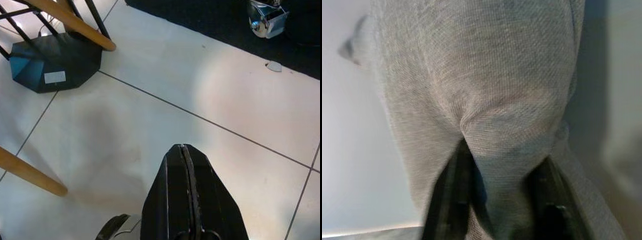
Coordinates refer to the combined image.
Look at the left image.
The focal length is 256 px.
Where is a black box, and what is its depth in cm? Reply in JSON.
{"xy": [55, 66], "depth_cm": 65.2}
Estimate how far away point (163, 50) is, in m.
0.654
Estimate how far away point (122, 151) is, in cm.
59.5
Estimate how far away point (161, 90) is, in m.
0.626
